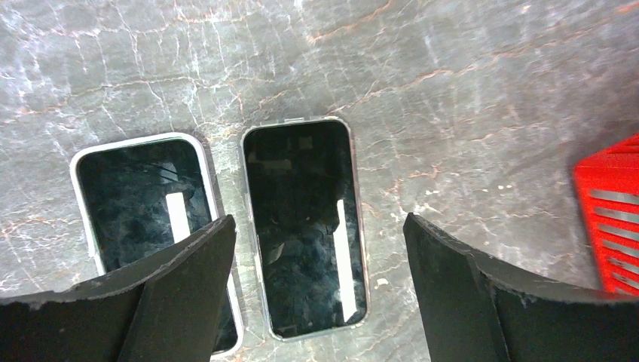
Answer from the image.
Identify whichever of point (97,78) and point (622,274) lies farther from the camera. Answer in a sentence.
Point (622,274) is farther.
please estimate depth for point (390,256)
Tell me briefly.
Maybe 24.2 centimeters.
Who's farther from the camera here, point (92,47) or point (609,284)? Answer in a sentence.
Point (609,284) lies farther out.
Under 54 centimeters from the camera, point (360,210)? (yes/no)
yes
